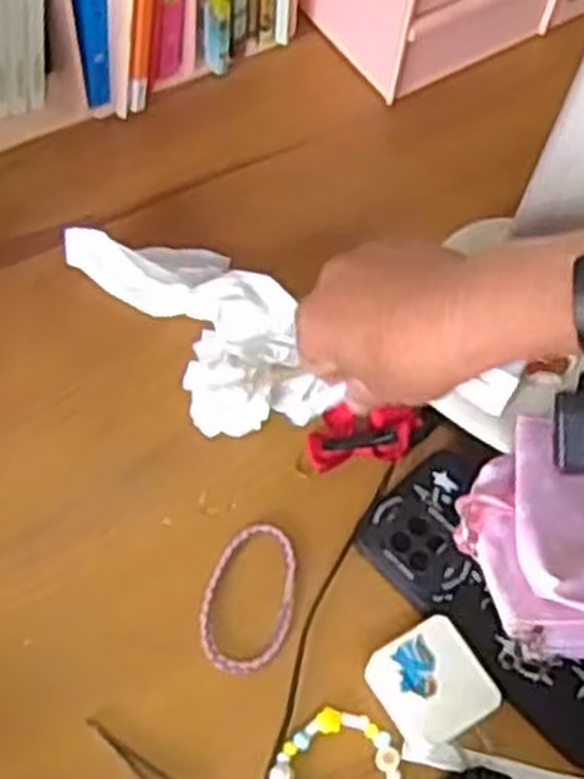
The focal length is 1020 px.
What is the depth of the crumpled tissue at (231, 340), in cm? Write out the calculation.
Edge pixels: (84, 227), (248, 435)
Physical span ~ 15.0 cm
Apparent span = sqrt((248 - 84)**2 + (435 - 227)**2) = 265 px
Depth = focal length * physical span / apparent span = 1020 * 15.0 / 265 = 57.7 cm
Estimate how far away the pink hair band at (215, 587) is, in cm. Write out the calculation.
Edge pixels: (267, 523), (231, 674)
Physical span ~ 7.9 cm
Apparent span = sqrt((267 - 231)**2 + (674 - 523)**2) = 155 px
Depth = focal length * physical span / apparent span = 1020 * 7.9 / 155 = 52.0 cm
